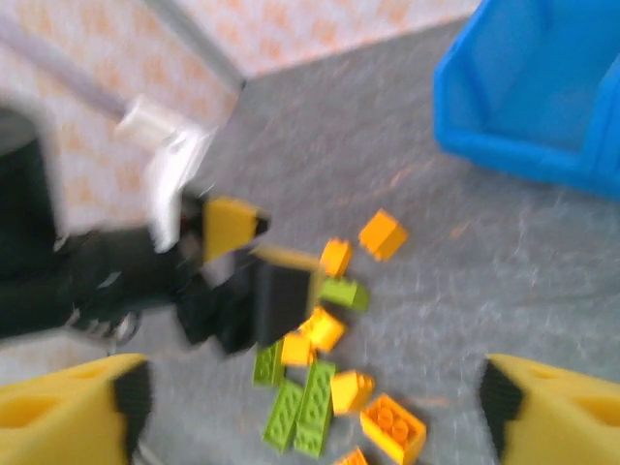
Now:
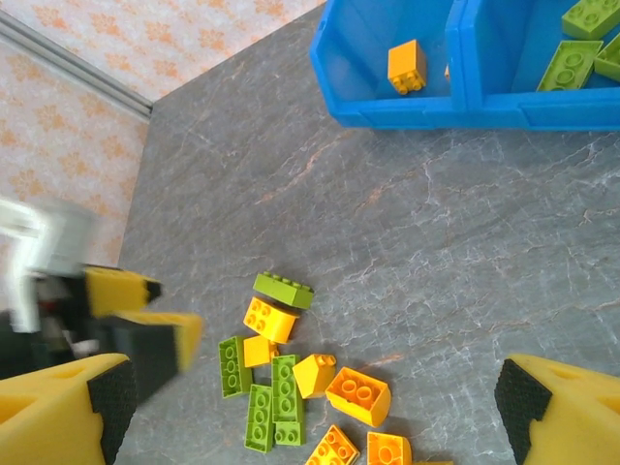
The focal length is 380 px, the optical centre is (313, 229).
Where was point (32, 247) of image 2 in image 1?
moved
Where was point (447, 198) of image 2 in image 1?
[538, 255]
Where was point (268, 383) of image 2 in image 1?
[300, 383]
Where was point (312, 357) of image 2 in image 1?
[354, 375]
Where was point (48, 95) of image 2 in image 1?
[157, 49]
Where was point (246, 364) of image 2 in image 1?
[282, 358]
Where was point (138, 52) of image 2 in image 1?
[249, 27]
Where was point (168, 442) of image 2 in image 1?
[185, 407]
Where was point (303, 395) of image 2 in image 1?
[335, 410]
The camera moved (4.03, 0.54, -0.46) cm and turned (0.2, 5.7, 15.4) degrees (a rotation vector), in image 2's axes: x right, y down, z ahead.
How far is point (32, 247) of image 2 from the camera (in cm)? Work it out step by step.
Match in image 1: it moved, so can't triangulate
Depth by eye ≈ 21.3 cm
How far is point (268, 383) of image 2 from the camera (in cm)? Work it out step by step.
Match in image 1: (300, 383)
Lens distortion: small
Without the rotation = (300, 383) rotated by (-0.2, -5.7, -15.4) degrees = (304, 388)
Disparity in x = 304 - 268 = 36 px
Pixels from centre = 304 - 313 = -9 px
Depth = (focal length · move right - pixels from centre · move ahead) / disparity = (380 · 4.03 - (-9) · (-0.46)) / 36 = (1531.4 - 4.14) / 36 = 1527.26 / 36 = 42.4 cm
